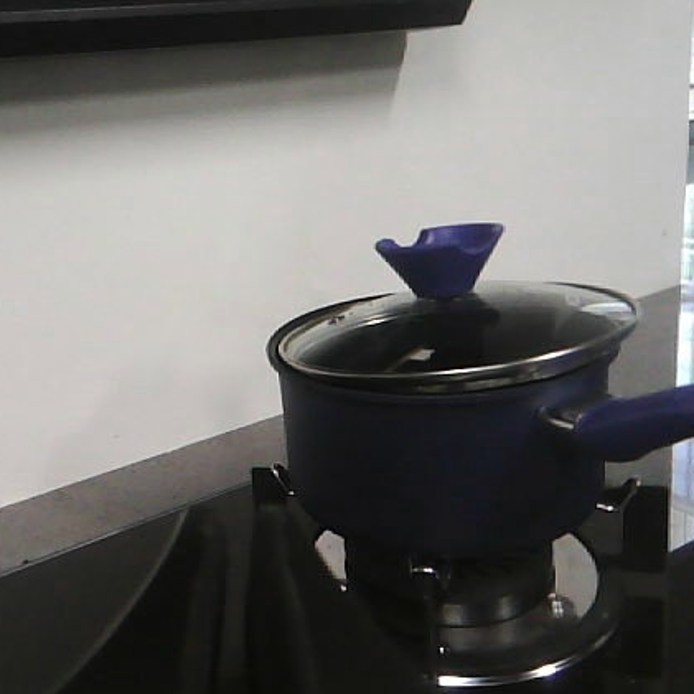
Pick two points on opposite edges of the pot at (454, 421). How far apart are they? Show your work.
Real span ≈ 14.9 cm
Edge pixels: (491, 223), (547, 541)
Span in pixels = √((547 − 491)² + (541 − 223)²) = 323 px
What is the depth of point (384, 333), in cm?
39.0
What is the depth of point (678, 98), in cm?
84.9
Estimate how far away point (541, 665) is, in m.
0.37
